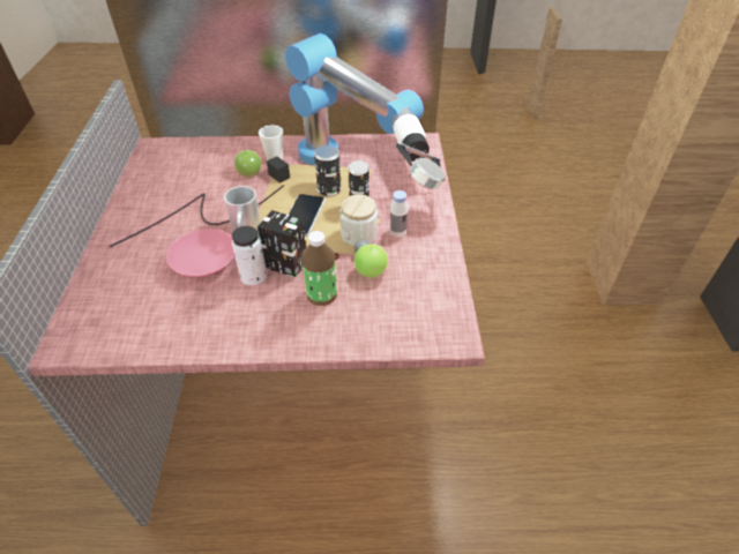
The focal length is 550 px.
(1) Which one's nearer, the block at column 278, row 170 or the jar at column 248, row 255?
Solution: the jar
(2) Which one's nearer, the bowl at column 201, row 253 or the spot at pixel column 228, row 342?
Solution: the spot at pixel column 228, row 342
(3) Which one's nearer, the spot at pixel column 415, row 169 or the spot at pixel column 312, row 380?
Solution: the spot at pixel column 415, row 169
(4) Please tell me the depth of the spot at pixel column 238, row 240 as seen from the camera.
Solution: approx. 1.16 m
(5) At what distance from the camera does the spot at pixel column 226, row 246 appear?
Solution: approx. 1.33 m
